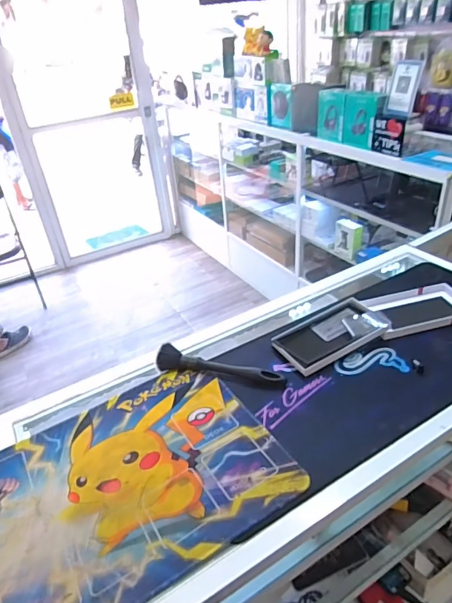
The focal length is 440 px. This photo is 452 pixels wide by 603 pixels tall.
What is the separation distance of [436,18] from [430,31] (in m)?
0.069

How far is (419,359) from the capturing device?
0.698 metres

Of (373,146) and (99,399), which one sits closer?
(99,399)

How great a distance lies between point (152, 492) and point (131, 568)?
89 millimetres

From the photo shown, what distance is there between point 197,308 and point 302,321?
1914 millimetres

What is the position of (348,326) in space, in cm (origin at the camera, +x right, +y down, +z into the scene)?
(20.9, 4.3, 74.6)

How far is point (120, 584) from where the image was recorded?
460 mm

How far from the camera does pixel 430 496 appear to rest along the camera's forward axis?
109.3 centimetres

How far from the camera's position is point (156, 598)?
44.5 cm

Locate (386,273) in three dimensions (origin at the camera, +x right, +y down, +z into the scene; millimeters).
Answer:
(355, -62, 969)

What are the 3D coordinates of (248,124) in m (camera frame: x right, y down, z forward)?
(0.116, -0.929, 2.302)

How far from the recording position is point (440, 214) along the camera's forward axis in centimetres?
143.6

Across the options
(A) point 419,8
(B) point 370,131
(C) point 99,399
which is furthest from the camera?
(A) point 419,8

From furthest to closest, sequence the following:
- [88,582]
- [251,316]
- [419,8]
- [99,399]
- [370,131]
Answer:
[419,8] > [370,131] > [251,316] > [99,399] > [88,582]

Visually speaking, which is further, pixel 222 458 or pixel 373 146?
pixel 373 146

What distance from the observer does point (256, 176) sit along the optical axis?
8.440 ft

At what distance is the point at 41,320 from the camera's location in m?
2.700

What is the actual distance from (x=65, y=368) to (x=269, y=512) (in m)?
2.037

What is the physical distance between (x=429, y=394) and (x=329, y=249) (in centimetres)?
152.0

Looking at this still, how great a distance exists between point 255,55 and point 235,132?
479mm

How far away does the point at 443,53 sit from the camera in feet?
7.180

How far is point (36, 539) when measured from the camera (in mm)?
506

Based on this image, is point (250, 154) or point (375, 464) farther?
point (250, 154)
